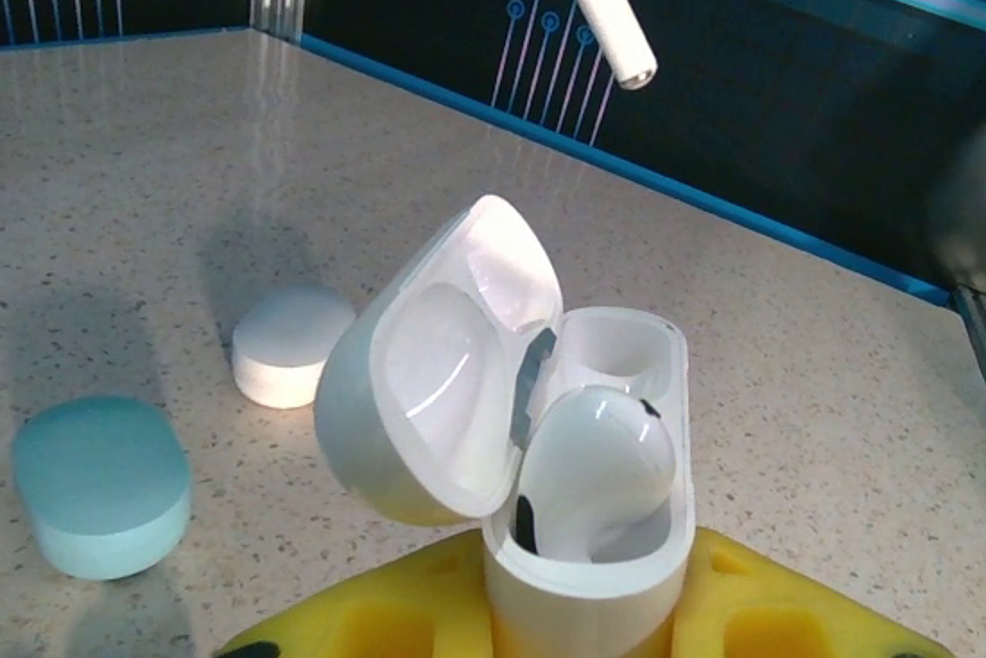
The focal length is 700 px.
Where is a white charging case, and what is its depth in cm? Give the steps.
Location: (443, 375)
Opposite edges: (403, 270), (671, 611)
Size in pixels = sqrt((671 - 403)**2 + (611 - 270)**2) = 434 px
Real size ~ 4.3 cm
Distance from the camera = focal length * real size / size in pixels = 700 * 4.3 / 434 = 6.9 cm
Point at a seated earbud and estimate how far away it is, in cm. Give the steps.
Location: (599, 465)
Opposite edges: (528, 451), (658, 507)
Size in pixels = sqrt((658 - 528)**2 + (507 - 451)**2) = 142 px
Real size ~ 1.4 cm
Distance from the camera = focal length * real size / size in pixels = 700 * 1.4 / 142 = 6.9 cm
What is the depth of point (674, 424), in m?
0.08
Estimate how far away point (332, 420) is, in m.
0.06
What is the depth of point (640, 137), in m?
0.68
